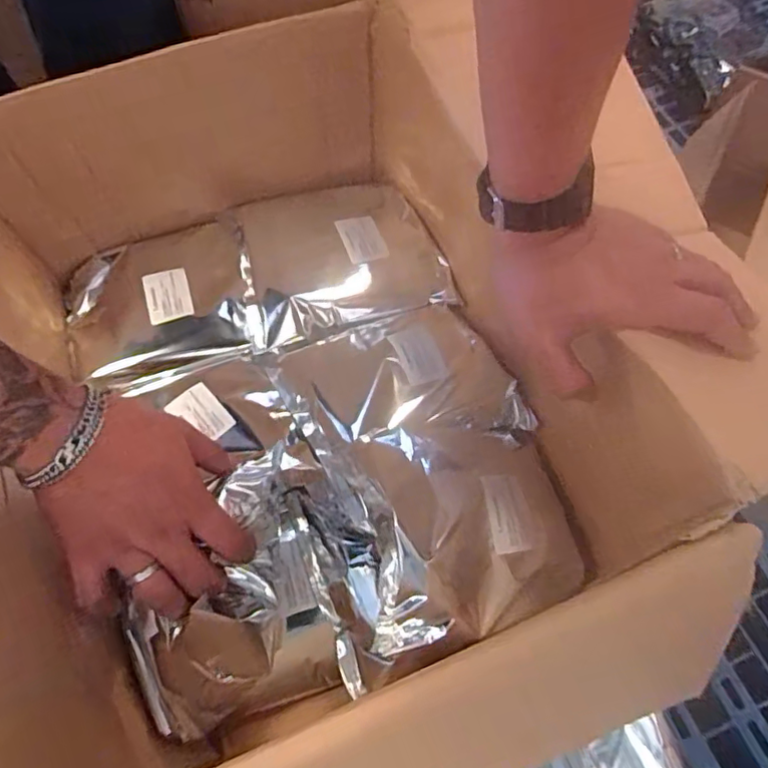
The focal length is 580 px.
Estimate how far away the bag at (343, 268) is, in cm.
59.4
